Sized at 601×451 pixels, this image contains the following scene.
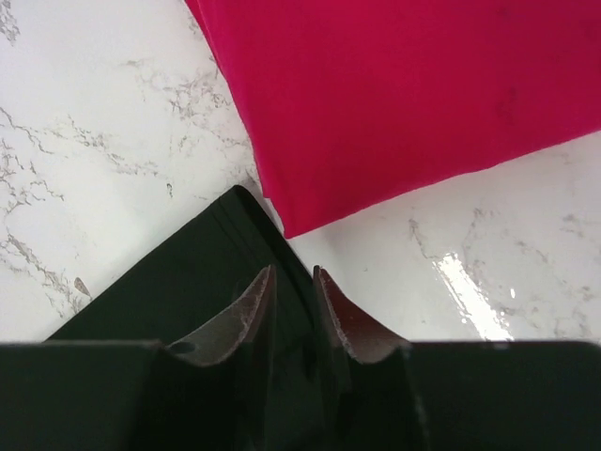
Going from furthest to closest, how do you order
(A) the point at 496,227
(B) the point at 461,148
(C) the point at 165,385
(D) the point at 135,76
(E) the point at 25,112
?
1. (E) the point at 25,112
2. (D) the point at 135,76
3. (A) the point at 496,227
4. (B) the point at 461,148
5. (C) the point at 165,385

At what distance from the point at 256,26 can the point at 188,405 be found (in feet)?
0.56

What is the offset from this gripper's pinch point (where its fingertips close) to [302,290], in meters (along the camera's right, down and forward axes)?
(0.004, 0.014, 0.052)

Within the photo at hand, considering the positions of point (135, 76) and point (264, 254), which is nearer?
point (264, 254)

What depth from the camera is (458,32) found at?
15.5 cm

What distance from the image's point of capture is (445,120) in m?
0.16

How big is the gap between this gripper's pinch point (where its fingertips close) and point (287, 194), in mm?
44

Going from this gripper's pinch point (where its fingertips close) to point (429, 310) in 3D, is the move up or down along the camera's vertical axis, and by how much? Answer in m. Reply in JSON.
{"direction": "down", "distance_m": 0.022}

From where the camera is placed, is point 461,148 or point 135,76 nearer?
point 461,148

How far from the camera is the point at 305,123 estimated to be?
0.17 m

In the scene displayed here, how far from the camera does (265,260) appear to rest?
0.677 feet

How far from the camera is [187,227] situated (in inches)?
8.71

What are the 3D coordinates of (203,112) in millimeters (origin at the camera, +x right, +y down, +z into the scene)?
(-58, -69, 221)

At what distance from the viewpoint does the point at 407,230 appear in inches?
7.42

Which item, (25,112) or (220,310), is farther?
(25,112)

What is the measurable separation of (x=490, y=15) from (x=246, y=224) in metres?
0.15

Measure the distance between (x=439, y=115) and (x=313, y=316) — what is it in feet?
0.38

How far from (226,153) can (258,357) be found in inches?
5.46

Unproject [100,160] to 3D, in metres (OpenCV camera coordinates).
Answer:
(-0.131, -0.044, 0.241)

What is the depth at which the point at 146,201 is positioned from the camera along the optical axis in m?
0.23

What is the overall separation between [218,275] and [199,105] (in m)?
0.10

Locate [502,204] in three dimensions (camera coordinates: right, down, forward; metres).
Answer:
(0.099, -0.011, 0.177)

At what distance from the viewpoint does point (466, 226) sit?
181 mm

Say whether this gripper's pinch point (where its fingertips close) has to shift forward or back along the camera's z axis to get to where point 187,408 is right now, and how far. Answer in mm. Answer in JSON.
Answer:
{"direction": "back", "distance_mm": 99}

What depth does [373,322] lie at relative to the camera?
0.300 ft

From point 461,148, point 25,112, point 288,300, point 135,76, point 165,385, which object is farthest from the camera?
point 25,112
